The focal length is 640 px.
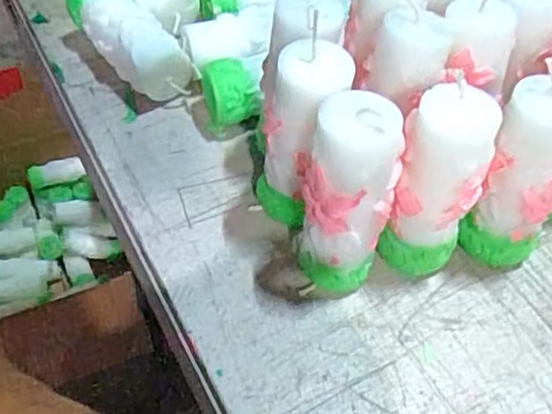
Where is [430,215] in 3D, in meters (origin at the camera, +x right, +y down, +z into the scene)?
(0.076, 0.004, 0.310)

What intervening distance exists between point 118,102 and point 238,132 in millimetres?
89

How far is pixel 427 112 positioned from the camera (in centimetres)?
28.9

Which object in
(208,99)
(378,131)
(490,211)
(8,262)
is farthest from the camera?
(8,262)

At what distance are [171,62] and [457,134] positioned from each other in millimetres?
201

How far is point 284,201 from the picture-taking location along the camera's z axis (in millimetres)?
349

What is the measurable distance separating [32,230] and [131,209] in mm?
919

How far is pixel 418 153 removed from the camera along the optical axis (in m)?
0.293

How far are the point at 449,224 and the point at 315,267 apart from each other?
0.233 ft

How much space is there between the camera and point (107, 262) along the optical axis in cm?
120.8

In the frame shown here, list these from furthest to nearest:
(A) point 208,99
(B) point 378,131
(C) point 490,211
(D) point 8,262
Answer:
(D) point 8,262 > (A) point 208,99 > (C) point 490,211 > (B) point 378,131

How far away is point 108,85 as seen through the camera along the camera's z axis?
43.7cm

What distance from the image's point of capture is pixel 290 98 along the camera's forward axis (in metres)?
0.291

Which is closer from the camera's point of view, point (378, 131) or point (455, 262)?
point (378, 131)

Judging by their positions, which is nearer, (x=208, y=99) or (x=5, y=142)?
(x=208, y=99)

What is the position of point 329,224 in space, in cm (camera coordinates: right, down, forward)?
(2.5, 0.8, 30.1)

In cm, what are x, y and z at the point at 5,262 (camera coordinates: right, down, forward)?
(-49.8, 10.3, 117.6)

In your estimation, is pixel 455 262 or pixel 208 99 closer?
pixel 455 262

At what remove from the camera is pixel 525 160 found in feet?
0.988

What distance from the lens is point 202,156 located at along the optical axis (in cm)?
39.7

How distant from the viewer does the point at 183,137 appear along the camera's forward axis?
0.407 m

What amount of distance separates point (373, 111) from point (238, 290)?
0.125 meters
